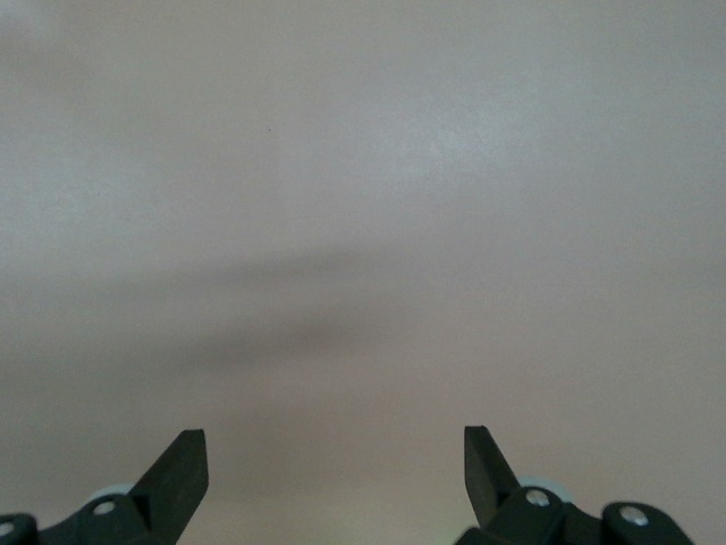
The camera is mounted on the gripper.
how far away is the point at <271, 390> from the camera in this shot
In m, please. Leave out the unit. 0.630
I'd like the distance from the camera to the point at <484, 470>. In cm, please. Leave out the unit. 12.4
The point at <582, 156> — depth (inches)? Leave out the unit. 22.0
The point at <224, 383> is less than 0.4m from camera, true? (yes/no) No.
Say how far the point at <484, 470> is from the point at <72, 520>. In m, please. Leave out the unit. 0.105
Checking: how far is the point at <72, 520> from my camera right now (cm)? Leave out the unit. 10.2
